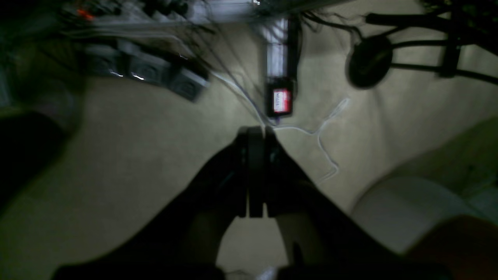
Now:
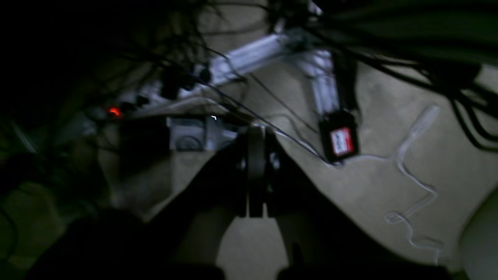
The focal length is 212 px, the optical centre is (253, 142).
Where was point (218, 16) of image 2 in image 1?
out of view
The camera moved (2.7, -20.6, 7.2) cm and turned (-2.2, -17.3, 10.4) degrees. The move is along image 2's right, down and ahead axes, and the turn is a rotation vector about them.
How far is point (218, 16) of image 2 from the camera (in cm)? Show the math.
Match in image 1: out of view, so can't triangulate
Estimated depth ≈ 58.4 cm
